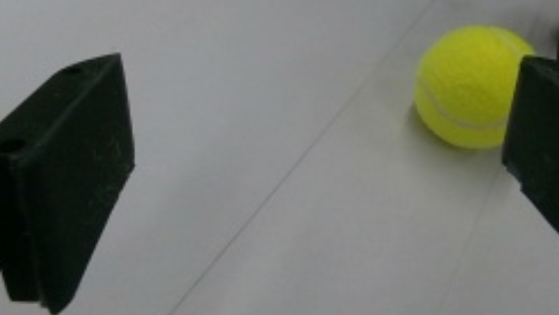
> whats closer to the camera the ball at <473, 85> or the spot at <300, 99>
The ball at <473, 85>.
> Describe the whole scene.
Two dark gripper fingers stick into view from the left and right edges. A yellow tennis ball rests on a pale grey surface near the right finger. Thin lines run diagonally across the surface.
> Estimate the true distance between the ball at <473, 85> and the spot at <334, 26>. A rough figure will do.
5 inches.
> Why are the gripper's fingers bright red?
They aren't red; they're black.
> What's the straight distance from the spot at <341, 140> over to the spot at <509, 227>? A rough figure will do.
4 inches.
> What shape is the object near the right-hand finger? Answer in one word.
Round
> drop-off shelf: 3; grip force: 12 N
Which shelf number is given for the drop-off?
The drop-off shelf is number 3.
